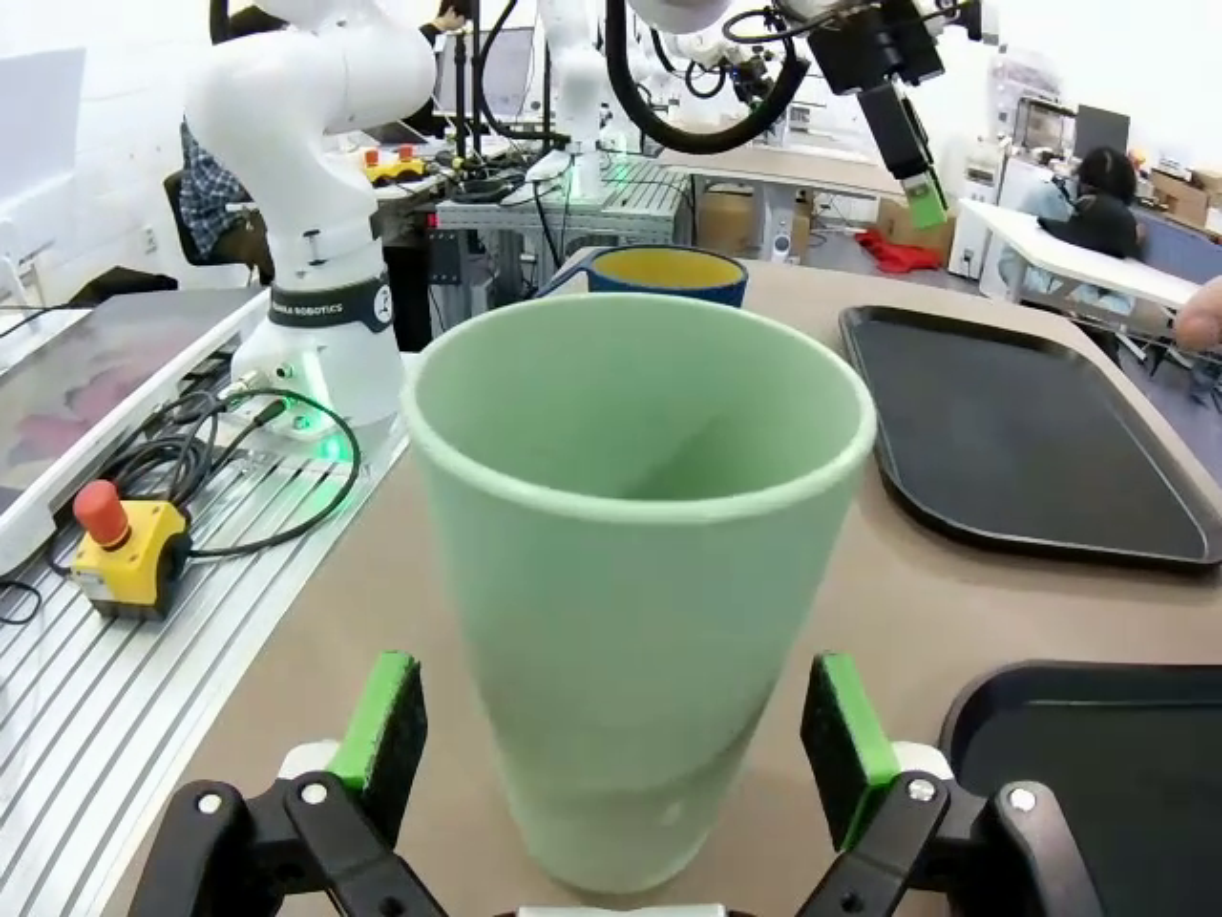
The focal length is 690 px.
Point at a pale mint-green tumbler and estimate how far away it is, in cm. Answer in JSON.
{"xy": [640, 575], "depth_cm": 9.8}
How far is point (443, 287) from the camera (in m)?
1.77
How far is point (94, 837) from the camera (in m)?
0.29
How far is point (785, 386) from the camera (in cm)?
15.2
